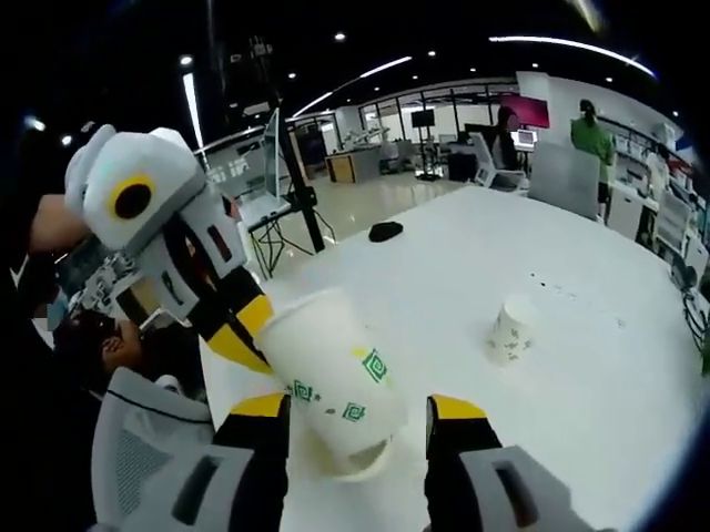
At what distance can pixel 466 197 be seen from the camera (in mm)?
815

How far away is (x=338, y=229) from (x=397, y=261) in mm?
2179

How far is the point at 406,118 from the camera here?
176.22 inches

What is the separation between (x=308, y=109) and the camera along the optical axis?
493.9 cm

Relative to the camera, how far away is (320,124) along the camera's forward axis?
17.233 ft

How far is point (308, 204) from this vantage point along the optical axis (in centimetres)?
67.3

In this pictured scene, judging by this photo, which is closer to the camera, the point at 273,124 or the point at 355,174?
the point at 273,124

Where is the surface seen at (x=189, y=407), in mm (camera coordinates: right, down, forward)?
(-262, 194, 253)

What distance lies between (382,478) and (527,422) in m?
0.179

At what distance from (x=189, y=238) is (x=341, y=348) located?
12.4 cm

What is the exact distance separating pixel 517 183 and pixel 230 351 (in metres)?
2.180

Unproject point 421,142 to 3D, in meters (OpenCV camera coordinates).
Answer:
(1.262, -2.782, 3.884)

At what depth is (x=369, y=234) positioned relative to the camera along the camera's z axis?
62.6 cm

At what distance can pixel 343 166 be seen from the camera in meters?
4.494

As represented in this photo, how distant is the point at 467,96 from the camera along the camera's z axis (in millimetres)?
3261

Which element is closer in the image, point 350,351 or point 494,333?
point 350,351

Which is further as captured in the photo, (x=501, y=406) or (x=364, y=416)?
(x=501, y=406)
